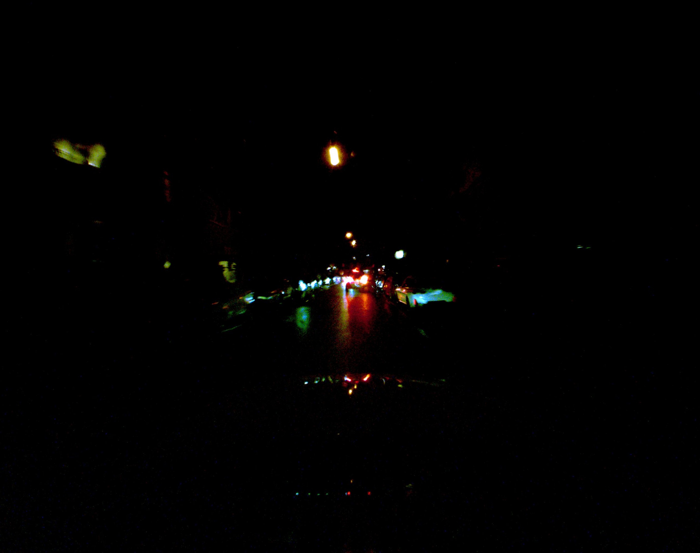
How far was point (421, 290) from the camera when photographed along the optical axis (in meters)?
10.1

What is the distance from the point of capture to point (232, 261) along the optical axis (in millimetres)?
19308

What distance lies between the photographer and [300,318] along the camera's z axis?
10.0 m

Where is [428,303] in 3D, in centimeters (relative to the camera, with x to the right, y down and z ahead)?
(282, 109, 1005)

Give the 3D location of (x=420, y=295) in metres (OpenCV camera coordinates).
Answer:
(2.52, 0.77, 10.08)

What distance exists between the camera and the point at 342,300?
15545 millimetres

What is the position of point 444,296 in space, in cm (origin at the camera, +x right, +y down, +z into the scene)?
(342, 81, 1004)

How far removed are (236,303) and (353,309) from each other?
4.93 m

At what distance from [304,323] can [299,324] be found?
1.19 feet

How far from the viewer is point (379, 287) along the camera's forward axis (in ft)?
67.8

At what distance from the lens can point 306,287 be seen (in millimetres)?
15705

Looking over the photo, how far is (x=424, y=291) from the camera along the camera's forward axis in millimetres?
10087

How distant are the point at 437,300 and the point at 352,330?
4137mm

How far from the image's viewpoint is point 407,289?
10919 mm

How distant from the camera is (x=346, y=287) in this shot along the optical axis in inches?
910
